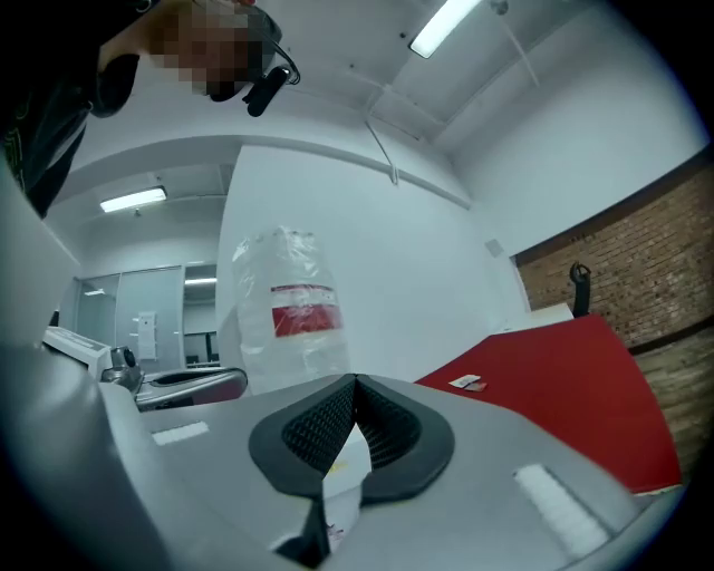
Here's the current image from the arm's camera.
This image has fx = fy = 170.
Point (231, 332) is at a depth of 44.5 centimetres.
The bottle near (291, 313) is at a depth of 29.9 centimetres.
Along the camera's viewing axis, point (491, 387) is 40.8 centimetres out.
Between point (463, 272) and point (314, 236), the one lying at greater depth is point (463, 272).
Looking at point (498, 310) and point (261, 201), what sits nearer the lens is point (261, 201).
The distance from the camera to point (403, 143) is 131.3 centimetres.
